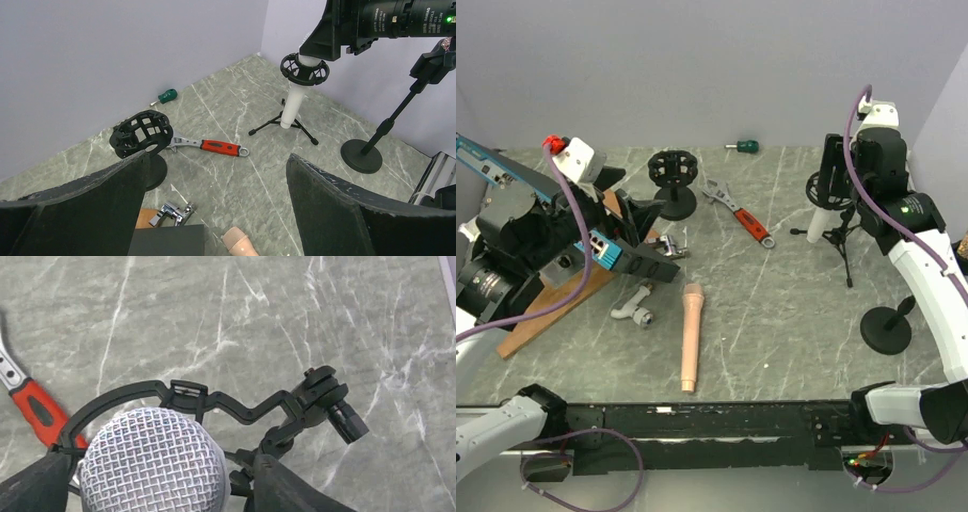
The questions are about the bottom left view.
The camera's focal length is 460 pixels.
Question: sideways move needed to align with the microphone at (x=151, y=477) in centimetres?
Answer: Left: 0.1 cm.

